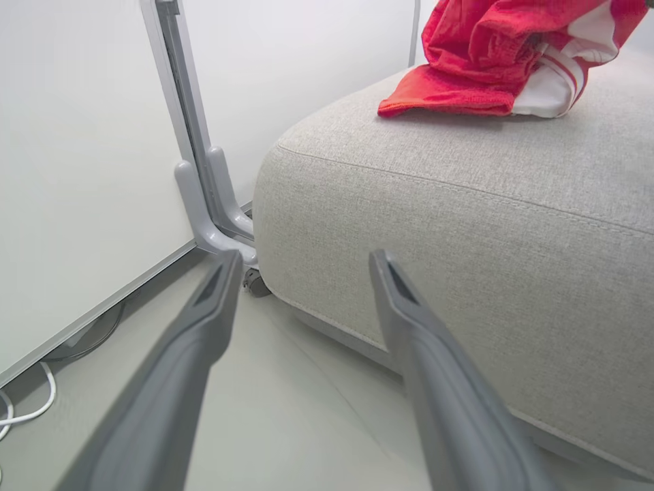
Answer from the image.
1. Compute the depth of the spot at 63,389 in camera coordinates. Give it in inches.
19.9 in.
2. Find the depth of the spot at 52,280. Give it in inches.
18.3 in.
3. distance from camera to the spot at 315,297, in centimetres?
43.3 cm.
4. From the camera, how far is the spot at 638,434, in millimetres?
273 mm.
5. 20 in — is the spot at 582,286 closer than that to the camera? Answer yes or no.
Yes.
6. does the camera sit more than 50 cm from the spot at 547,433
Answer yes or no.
No.
